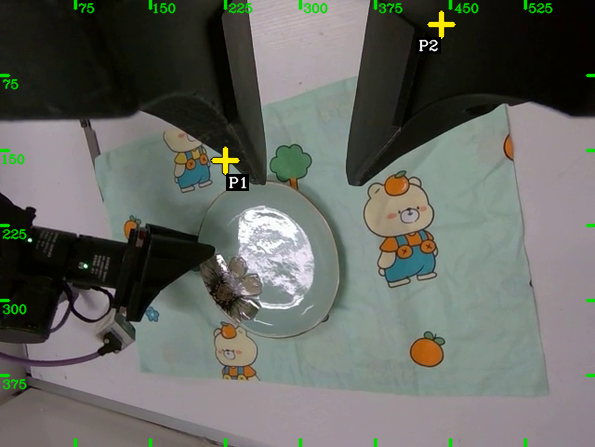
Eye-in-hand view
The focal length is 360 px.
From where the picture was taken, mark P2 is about 0.063 m away.
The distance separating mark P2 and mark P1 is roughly 0.426 m.
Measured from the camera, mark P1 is 0.471 m away.
